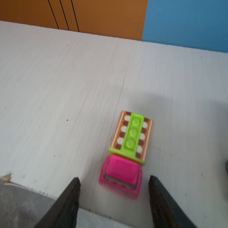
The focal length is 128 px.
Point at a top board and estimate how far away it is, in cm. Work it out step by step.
Position in the image: (35, 88)
Edges: (102, 215), (127, 39)
Apparent size = sqrt((127 - 102)^2 + (215 - 39)^2) = 178 px
Actual size ≈ 19.5 cm
Depth = focal length * actual size / apparent size = 128 * 19.5 / 178 = 14.0 cm
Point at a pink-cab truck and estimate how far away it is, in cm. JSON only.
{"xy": [126, 156], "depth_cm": 7.8}
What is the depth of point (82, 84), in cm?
15.1
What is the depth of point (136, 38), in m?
0.378
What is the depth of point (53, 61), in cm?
17.1
